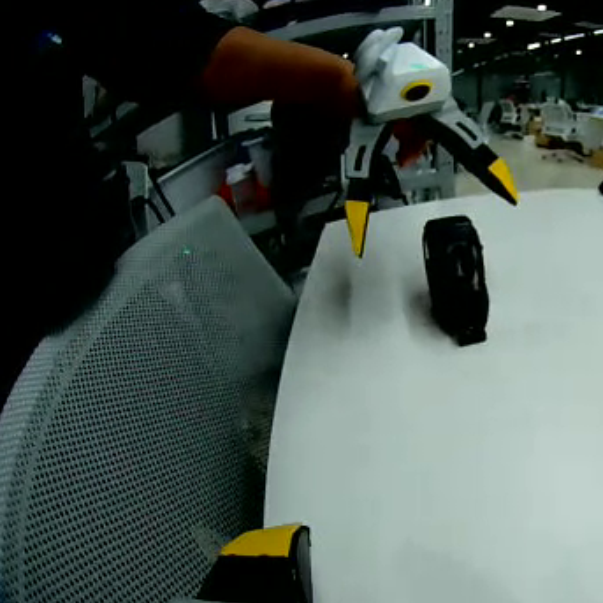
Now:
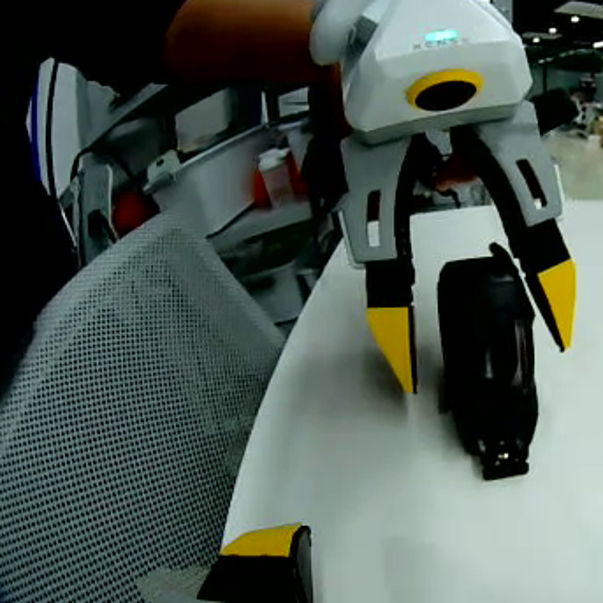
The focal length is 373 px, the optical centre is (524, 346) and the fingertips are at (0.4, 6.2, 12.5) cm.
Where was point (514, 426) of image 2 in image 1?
[472, 316]
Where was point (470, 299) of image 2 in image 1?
[444, 239]
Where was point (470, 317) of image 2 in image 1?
[445, 248]
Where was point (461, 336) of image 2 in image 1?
[439, 259]
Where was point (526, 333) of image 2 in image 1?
[479, 254]
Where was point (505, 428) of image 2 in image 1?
[466, 318]
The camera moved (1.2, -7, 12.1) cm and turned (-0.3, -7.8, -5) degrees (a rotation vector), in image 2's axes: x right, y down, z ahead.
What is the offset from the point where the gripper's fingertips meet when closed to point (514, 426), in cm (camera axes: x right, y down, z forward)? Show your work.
Match in image 1: (472, 316)
Lens distortion: small
Corrected for the turn = (472, 316) rotated by (0.3, 7.8, 5) degrees = (526, 312)
Parallax in y = 312 − 426 = -114 px
Pixels from centre = 312 − 346 = -34 px
Depth = (focal length × move down − pixels from centre × move ahead) ÷ parallax = (373 × (-7) − (-34) × 12.1) ÷ (-114) = (-2611 − (-411.4)) ÷ (-114) = -2199.6 ÷ (-114) = 19.3 cm
Right of the camera = (x − centre x) × depth ÷ focal length = (514 − 524) × 19.3 ÷ 373 = -0.5 cm
Down from the camera = (y − centre y) × depth ÷ focal length = (426 − 346) × 19.3 ÷ 373 = 4.1 cm
From the fingertips = (right, down, depth) − fingertips = (-0.5, 4.1, 19.3) − (0.4, 6.2, 12.5) = (-0.9, -2.1, 6.8) cm
Would closing now pinch that exact spot? no
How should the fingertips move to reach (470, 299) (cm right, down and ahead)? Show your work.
Match in image 1: (444, 239)
Lens distortion: too large to triangulate
Depth by eye ≈ 17.8 cm
Right of the camera = (x − centre x) × depth ÷ focal length = (470 − 524) × 17.8 ÷ 373 = -2.6 cm
Down from the camera = (y − centre y) × depth ÷ focal length = (299 − 346) × 17.8 ÷ 373 = -2.2 cm
From the fingertips = (right, down, depth) − fingertips = (-2.6, -2.2, 17.8) − (0.4, 6.2, 12.5) = (-3.0, -8.4, 5.3) cm
Would closing now pinch that exact spot? no
